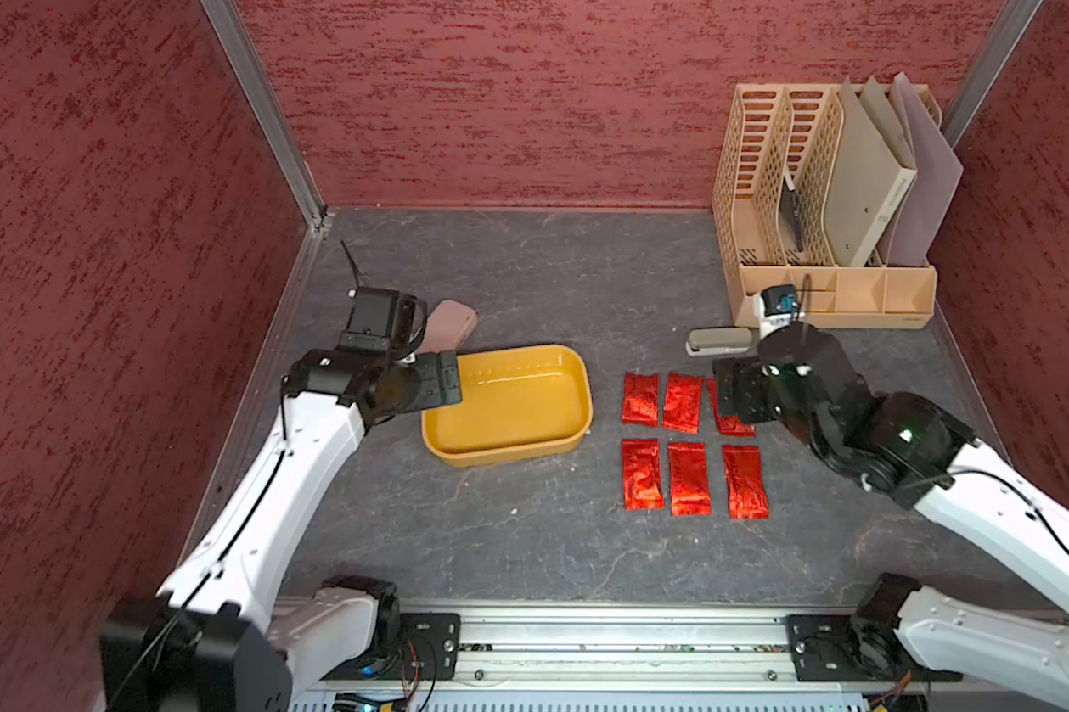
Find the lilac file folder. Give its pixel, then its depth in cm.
(917, 232), 102.8 cm
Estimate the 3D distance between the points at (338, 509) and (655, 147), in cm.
79.9
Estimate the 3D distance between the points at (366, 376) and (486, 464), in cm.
39.8
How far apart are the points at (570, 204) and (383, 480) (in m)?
0.637
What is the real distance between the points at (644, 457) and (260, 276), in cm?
72.9
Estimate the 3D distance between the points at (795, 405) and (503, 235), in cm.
75.8
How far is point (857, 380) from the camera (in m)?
0.541
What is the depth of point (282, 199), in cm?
116.5
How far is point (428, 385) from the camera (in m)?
0.730
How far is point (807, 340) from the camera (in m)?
0.514
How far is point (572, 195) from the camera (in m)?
1.251
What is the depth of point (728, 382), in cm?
67.2
